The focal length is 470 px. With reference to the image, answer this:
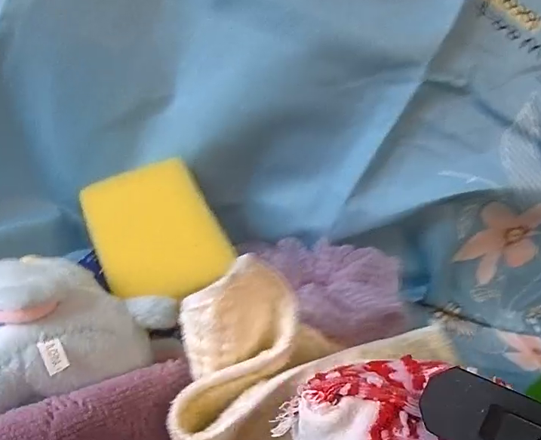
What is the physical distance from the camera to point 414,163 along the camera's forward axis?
28.7 centimetres

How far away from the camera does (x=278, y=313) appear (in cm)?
15.2

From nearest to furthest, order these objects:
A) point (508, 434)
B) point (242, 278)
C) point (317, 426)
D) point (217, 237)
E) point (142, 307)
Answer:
point (508, 434)
point (317, 426)
point (242, 278)
point (142, 307)
point (217, 237)

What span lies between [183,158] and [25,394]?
175mm

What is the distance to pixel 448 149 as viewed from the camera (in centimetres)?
28.7

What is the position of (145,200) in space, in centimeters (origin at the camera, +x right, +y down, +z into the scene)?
(-6.8, -1.3, 24.9)

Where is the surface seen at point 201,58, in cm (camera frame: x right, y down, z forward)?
(-4.5, -9.7, 26.6)

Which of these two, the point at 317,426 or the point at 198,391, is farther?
the point at 198,391

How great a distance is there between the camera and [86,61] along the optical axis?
25.6 cm

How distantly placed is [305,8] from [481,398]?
0.235 metres

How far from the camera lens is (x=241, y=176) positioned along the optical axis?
11.67 inches

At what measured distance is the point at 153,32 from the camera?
0.847 feet

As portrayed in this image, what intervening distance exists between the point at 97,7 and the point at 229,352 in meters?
0.218

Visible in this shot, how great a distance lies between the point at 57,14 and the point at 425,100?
0.761 feet

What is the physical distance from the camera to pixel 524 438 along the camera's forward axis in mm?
74

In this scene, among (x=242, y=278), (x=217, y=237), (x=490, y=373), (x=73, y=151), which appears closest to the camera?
(x=242, y=278)

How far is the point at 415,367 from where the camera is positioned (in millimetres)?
119

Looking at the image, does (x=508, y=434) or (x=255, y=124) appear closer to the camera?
(x=508, y=434)

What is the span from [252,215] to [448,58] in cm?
16.2

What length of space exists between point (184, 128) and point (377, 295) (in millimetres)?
152

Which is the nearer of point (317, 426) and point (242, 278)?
point (317, 426)

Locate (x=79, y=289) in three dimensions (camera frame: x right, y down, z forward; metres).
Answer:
(-0.073, 0.021, 0.165)

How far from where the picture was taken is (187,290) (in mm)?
217
